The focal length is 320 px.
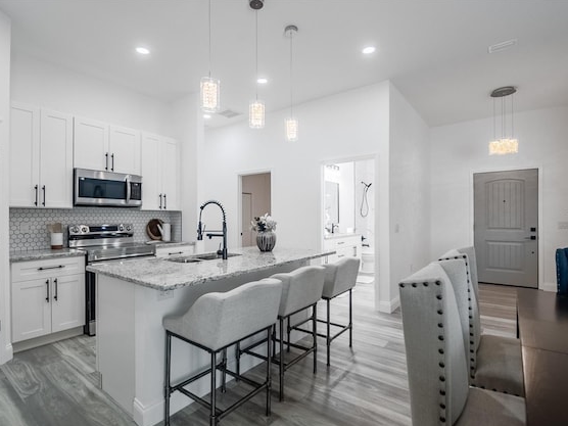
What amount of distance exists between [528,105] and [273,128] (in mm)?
4102

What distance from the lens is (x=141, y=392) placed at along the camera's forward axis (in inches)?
75.2

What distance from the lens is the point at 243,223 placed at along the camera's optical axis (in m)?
7.14

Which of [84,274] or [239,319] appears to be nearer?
[239,319]

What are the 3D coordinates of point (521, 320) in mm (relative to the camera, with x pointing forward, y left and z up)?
(1598, -1154, -522)

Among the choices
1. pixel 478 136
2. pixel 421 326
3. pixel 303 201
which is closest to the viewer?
pixel 421 326

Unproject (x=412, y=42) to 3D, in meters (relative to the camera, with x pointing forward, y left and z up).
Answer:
(3.34, -1.31, 1.75)

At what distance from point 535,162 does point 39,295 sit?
7.15m

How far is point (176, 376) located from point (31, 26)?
3.42m

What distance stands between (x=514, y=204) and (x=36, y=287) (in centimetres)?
696

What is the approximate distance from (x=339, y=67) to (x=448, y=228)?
395 cm

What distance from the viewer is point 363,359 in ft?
9.39

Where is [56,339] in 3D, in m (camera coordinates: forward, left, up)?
(3.18, 2.31, -1.29)

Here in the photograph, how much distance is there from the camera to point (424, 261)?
19.3 feet

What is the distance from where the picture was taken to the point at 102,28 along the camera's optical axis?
9.86 ft

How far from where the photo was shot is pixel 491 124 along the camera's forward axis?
5.81 meters

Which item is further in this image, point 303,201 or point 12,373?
point 303,201

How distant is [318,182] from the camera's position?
482 cm

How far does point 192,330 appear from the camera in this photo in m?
1.77

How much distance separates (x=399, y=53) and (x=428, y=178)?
127 inches

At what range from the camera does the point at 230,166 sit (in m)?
5.98

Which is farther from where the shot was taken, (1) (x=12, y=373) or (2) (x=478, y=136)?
(2) (x=478, y=136)

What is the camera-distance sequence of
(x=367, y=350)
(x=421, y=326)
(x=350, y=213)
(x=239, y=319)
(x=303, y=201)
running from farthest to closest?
(x=350, y=213) > (x=303, y=201) > (x=367, y=350) > (x=239, y=319) > (x=421, y=326)
